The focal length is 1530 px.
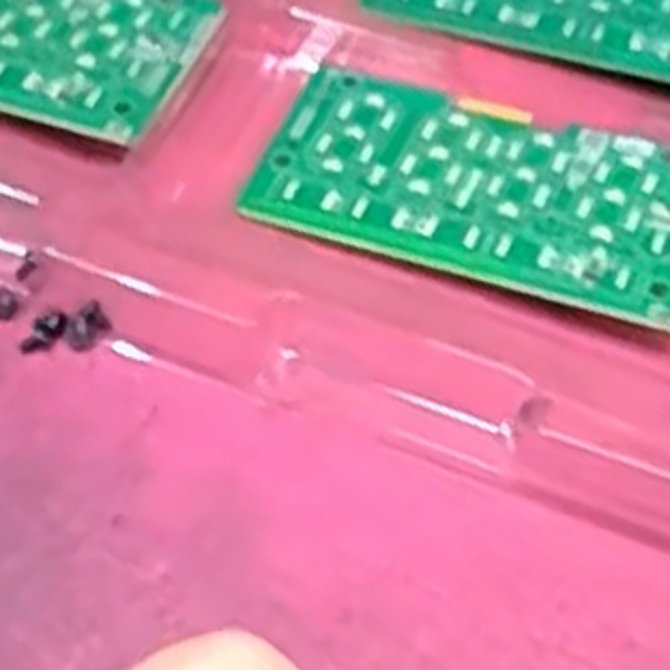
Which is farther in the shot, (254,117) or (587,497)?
(254,117)

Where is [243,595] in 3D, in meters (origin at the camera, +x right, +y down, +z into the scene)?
(-0.016, 0.046, 0.273)

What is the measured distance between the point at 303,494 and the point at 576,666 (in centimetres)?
5.7

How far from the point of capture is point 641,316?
0.981ft

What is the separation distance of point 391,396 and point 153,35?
0.331 feet

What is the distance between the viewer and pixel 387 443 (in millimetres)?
291

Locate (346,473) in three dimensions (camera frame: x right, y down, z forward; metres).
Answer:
(0.002, 0.026, 0.288)

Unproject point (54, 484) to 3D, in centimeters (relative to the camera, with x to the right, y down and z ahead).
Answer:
(-5.2, 2.7, 28.3)

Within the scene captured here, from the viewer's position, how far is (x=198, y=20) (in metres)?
0.337

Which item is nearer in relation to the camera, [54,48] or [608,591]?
[608,591]

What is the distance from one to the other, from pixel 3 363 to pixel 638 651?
0.129m

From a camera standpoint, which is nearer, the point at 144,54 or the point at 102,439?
the point at 102,439

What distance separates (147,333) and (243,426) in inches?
1.14

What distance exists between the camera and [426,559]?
27.9 cm

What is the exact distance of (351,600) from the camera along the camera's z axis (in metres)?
0.274

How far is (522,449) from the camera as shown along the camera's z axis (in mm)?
290

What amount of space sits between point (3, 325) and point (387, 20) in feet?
0.387

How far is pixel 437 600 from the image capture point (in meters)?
0.275

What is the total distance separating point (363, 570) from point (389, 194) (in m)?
0.082

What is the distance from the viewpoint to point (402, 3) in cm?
35.7

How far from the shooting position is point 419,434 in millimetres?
292
